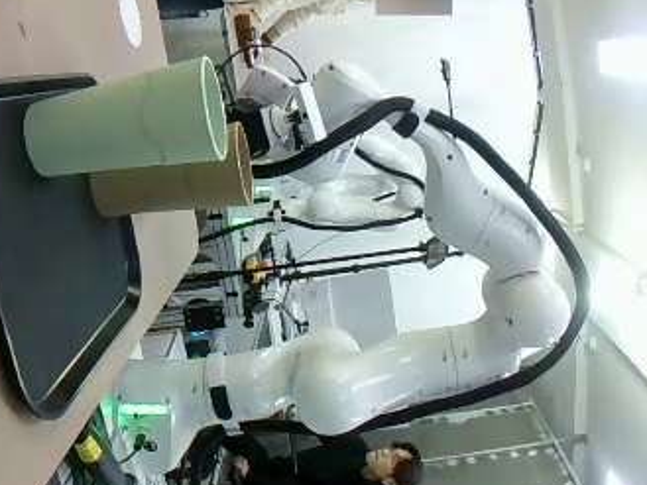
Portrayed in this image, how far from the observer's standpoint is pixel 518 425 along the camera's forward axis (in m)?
4.62

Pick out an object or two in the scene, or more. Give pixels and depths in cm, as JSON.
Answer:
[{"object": "tray", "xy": [48, 273], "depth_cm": 56.3}]

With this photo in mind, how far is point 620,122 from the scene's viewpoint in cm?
345.8

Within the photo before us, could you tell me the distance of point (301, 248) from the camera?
9.082ft

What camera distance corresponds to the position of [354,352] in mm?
1047

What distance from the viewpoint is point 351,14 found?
126.92 inches

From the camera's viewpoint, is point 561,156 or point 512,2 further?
point 561,156

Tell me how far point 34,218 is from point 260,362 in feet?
1.88

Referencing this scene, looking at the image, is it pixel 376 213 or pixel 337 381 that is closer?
pixel 337 381

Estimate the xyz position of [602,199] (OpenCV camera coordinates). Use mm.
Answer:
(1559, -258, 3781)

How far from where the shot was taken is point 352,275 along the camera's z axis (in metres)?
2.65

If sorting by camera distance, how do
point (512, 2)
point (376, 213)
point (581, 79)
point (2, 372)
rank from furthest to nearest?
point (581, 79), point (512, 2), point (376, 213), point (2, 372)

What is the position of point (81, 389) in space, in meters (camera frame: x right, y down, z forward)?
(-0.201, 0.122, 0.562)

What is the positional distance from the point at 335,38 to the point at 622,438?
2729mm

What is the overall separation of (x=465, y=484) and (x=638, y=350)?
137.1 cm

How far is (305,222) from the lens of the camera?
247.3 cm

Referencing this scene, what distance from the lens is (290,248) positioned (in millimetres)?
2758

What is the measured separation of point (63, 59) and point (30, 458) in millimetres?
396
